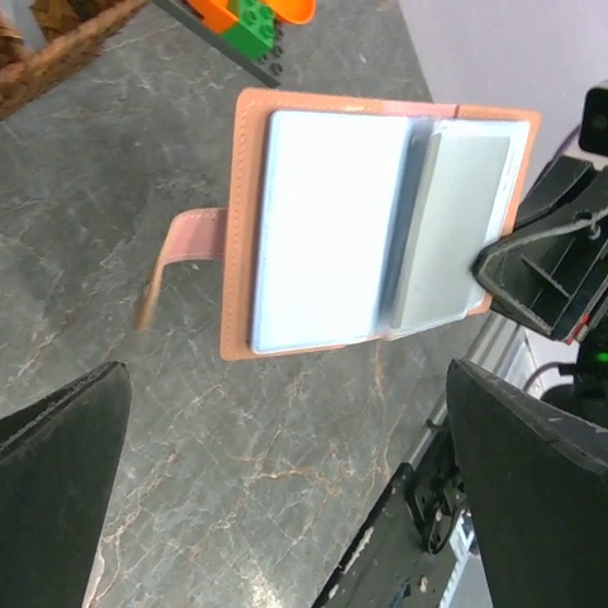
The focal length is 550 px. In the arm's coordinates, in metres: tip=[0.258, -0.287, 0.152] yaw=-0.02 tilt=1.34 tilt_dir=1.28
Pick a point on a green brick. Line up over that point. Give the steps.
Green brick: at (252, 34)
Where the gripper would land: (47, 420)
Error right in the image ≈ 0.083 m
Error up in the image ≈ 0.255 m
Image right, in the arm's axes = (cos(yaw), sin(yaw)) = (cos(-0.02), sin(-0.02)) = (1.000, -0.020)
Image up, in the arm's axes = (-sin(yaw), cos(yaw)) = (0.020, 1.000)
Move = error right × image right + error up × image up = 0.083 × (1.000, -0.020) + 0.255 × (0.020, 1.000) = (0.088, 0.253) m
Target = tip + move = (0.258, -0.287) + (0.088, 0.253) = (0.346, -0.034) m
Length of the move = √(0.088² + 0.253²) = 0.268 m
Lined up before moving (within 0.02 m)? 0.268 ≥ 0.02, so no
